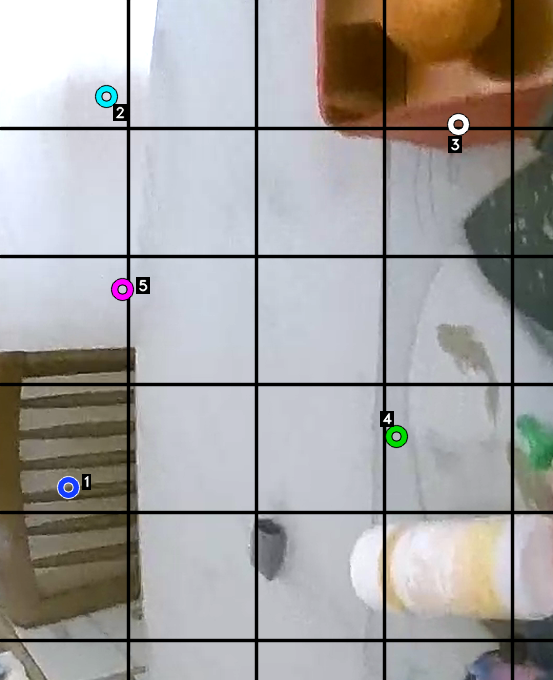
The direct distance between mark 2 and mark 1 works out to 0.65 m.
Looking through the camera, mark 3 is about 0.31 m away.
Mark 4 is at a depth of 0.40 m.
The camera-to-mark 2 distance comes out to 1.26 m.
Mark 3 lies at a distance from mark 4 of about 0.17 m.
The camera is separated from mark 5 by 1.32 m.
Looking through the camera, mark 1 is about 1.25 m away.
